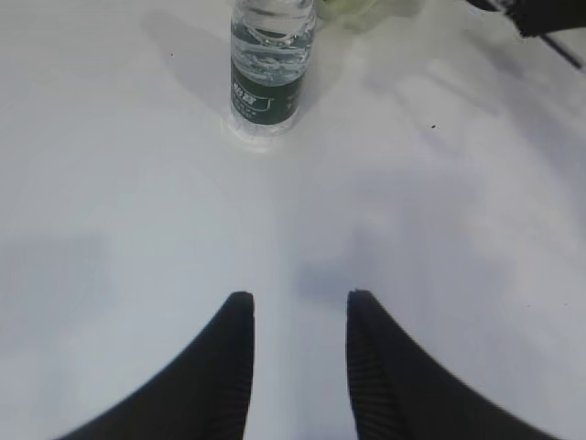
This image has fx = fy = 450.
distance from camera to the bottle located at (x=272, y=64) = 12.1in
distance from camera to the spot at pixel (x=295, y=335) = 13.6in
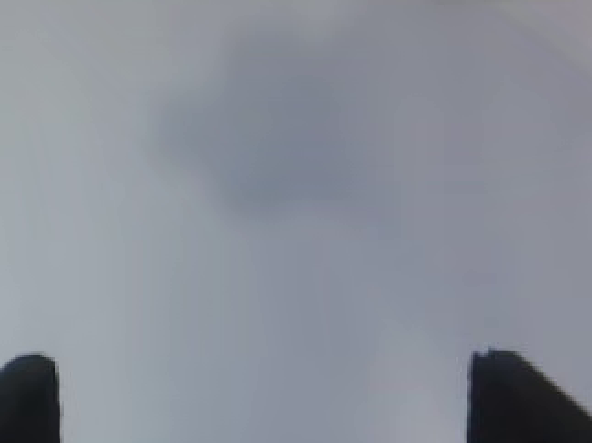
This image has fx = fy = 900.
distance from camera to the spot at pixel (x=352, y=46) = 13.5in
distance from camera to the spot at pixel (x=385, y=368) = 13.1in
